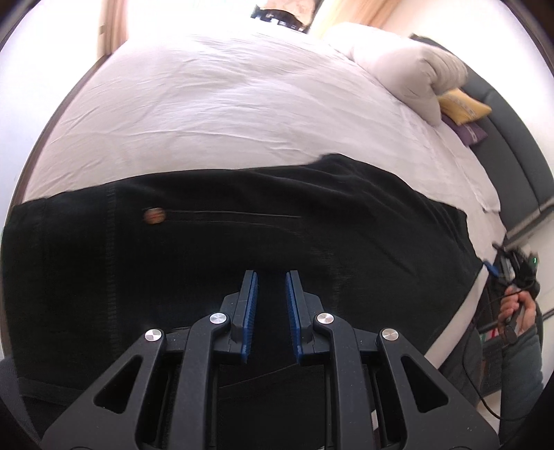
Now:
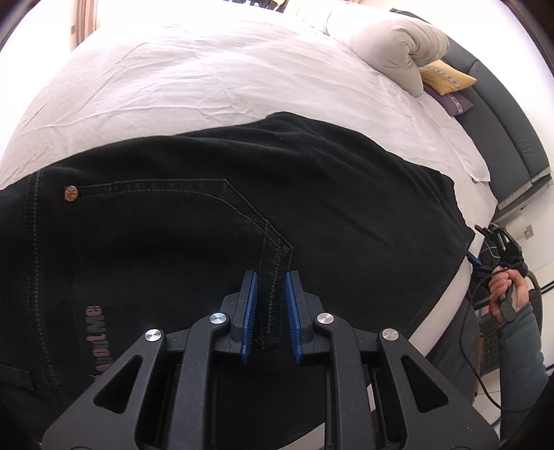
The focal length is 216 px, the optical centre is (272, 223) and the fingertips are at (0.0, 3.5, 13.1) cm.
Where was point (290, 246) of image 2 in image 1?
[347, 276]
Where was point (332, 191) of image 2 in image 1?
[375, 229]
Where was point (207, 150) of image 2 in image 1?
[285, 191]
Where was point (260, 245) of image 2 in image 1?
[323, 273]
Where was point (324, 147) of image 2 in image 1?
[369, 189]
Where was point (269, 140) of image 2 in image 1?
[329, 182]
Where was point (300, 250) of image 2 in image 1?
[353, 278]
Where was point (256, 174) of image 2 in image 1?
[324, 217]
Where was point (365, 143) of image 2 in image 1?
[398, 184]
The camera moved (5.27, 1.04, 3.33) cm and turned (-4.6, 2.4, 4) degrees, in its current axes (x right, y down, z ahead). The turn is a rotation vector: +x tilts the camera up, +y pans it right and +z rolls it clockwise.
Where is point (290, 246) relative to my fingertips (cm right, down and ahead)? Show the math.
Match in image 1: (347, 276)
Lens distortion: too large to triangulate
Depth by eye ≈ 14.9 cm
Right of the camera = (x - centre x) * depth / focal length = (290 - 272) * 14.9 / 216 = 1.2 cm
Down from the camera = (y - centre y) * depth / focal length = (246 - 223) * 14.9 / 216 = 1.6 cm
From the fingertips = (right, down, depth) - fingertips = (1.2, 1.6, 14.9) - (0.0, 3.5, 13.1) = (1.2, -1.9, 1.8) cm
Would the fingertips close on that exact spot? no
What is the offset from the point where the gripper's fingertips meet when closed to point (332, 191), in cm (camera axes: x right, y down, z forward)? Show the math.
Match in image 1: (375, 229)
Lens distortion: too large to triangulate
Depth by eye ≈ 18.2 cm
Right of the camera ≈ 5.3 cm
Down from the camera ≈ -2.8 cm
From the fingertips = (right, down, depth) - fingertips = (5.3, -2.8, 18.2) - (0.0, 3.5, 13.1) = (5.3, -6.3, 5.1) cm
Would the fingertips close on that exact spot? no
